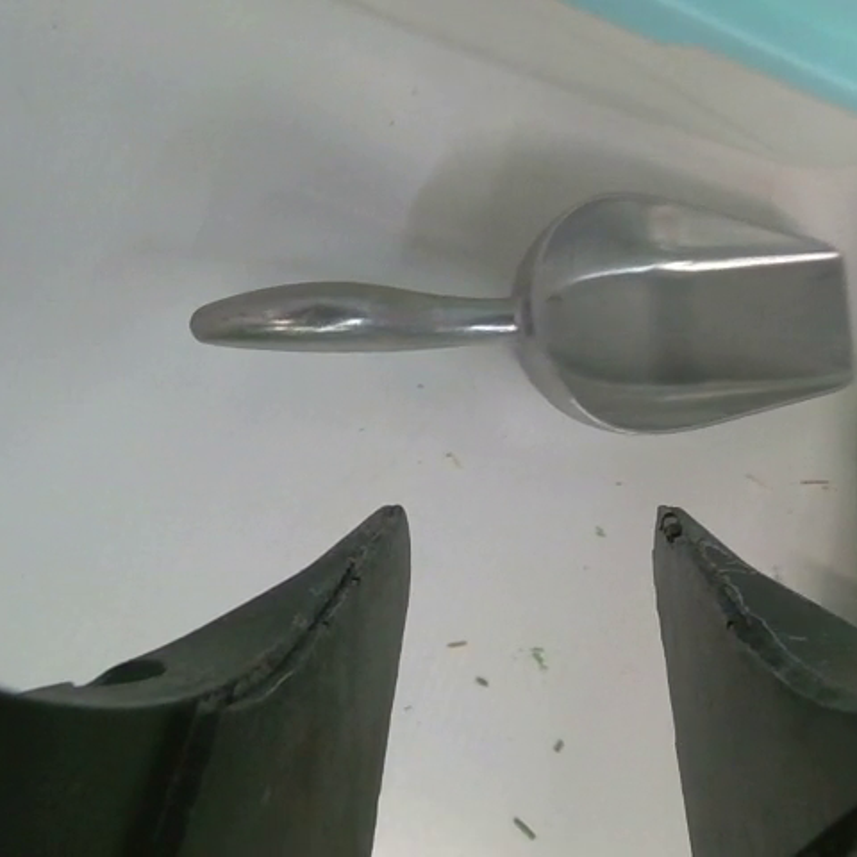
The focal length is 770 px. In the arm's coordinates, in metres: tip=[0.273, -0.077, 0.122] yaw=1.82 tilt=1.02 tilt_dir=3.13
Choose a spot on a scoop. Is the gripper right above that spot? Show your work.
Scoop: at (675, 320)
Going straight down, the gripper lands at: (402, 514)
Gap right in the picture ~ 0.095 m
Gap up in the picture ~ 0.070 m
Picture right, in the arm's axes = (cos(yaw), sin(yaw)) = (cos(1.82), sin(1.82)) = (-0.247, 0.969)
Picture up, in the arm's axes = (-sin(yaw), cos(yaw)) = (-0.969, -0.247)
Move = gap right * picture right + gap up * picture up = 0.095 * (-0.247, 0.969) + 0.070 * (-0.969, -0.247) = (-0.091, 0.075) m
Target = tip + move = (0.273, -0.077) + (-0.091, 0.075) = (0.182, -0.002) m
Distance to move = sqrt((-0.091)**2 + 0.075**2) = 0.118 m
Lined up (within 0.02 m)? 0.118 >= 0.02, so no
